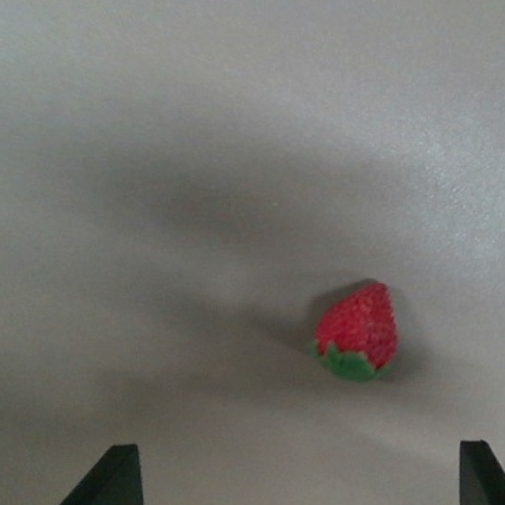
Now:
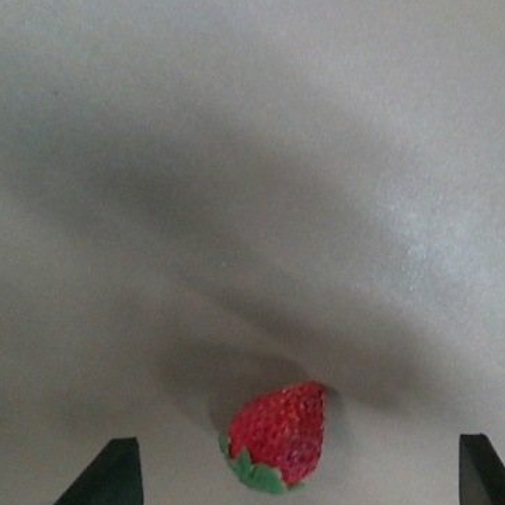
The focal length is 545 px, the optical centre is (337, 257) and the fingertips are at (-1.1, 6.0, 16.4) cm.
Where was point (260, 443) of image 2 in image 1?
[342, 335]
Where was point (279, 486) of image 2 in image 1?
[367, 368]
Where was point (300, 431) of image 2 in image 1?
[374, 319]
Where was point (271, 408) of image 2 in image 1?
[345, 307]
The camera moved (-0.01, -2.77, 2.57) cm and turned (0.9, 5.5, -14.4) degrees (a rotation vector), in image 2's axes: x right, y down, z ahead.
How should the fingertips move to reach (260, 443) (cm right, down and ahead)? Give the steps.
Match in image 1: (342, 335)
Lens distortion: small
Corrected for the turn = (342, 335) rotated by (-0.9, -5.5, 14.4) degrees = (269, 336)
Parallax in y = 336 - 443 = -107 px
Pixels from centre = 336 - 257 = 79 px
Depth = (focal length × move down - pixels from centre × move ahead) / parallax = (545 × (-2.77) - 79 × 2.57) / (-107) = (-1509.65 - 203.03) / (-107) = -1712.68 / (-107) = 16.0 cm
Right of the camera = (x - centre x) × depth / focal length = (260 - 337) × 16.0 / 545 = -2.3 cm
Down from the camera = (y - centre y) × depth / focal length = (443 - 257) × 16.0 / 545 = 5.5 cm
Offset = (right, down, depth) - fingertips = (-2.3, 5.5, 16.0) - (-1.1, 6.0, 16.4) = (-1.2, -0.5, -0.4) cm
Between the fingers? yes
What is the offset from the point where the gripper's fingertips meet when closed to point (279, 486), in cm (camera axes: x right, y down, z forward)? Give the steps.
Match in image 1: (367, 368)
Lens distortion: small
Corrected for the turn = (367, 368) rotated by (-0.9, -5.5, 14.4) degrees = (285, 375)
Parallax in y = 375 - 486 = -111 px
Pixels from centre = 375 - 257 = 118 px
Depth = (focal length × move down - pixels from centre × move ahead) / parallax = (545 × (-2.77) - 118 × 2.57) / (-111) = (-1509.65 - 303.26) / (-111) = -1812.91 / (-111) = 16.3 cm
Right of the camera = (x - centre x) × depth / focal length = (279 - 337) × 16.3 / 545 = -1.7 cm
Down from the camera = (y - centre y) × depth / focal length = (486 - 257) × 16.3 / 545 = 6.8 cm
Offset = (right, down, depth) - fingertips = (-1.7, 6.8, 16.3) - (-1.1, 6.0, 16.4) = (-0.6, 0.8, -0.1) cm
Between the fingers? yes
